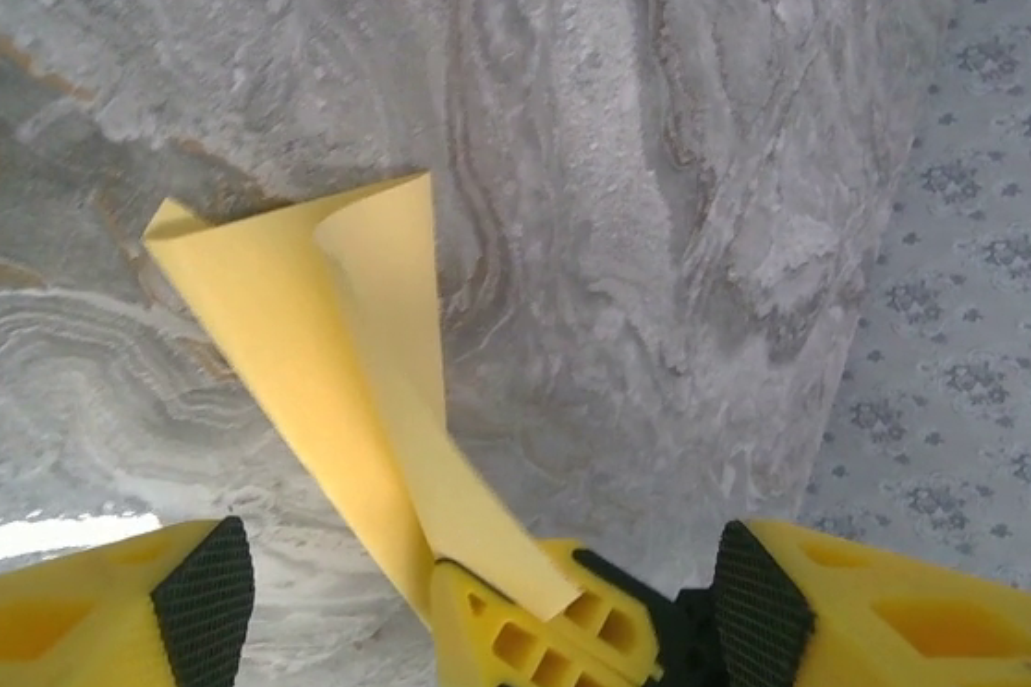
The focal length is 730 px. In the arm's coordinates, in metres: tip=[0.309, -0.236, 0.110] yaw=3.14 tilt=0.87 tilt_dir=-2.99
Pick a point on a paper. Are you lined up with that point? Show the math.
Paper: pixel (313, 294)
Going straight down, the gripper lands at: (137, 358)
Offset right in the picture ≈ 0.041 m
Offset up in the picture ≈ 0.004 m
Picture right, in the arm's axes = (cos(yaw), sin(yaw)) = (cos(3.14), sin(3.14)) = (-1.000, 0.002)
Picture up, in the arm's axes = (-sin(yaw), cos(yaw)) = (-0.002, -1.000)
Move = offset right * picture right + offset up * picture up = 0.041 * (-1.000, 0.002) + 0.004 * (-0.002, -1.000) = (-0.041, -0.004) m
Goal = tip + move = (0.309, -0.236) + (-0.041, -0.004) = (0.268, -0.240) m
Length of the move = sqrt((-0.041)^2 + (-0.004)^2) = 0.041 m
Lined up (within 0.02 m)? 0.041 >= 0.02, so no
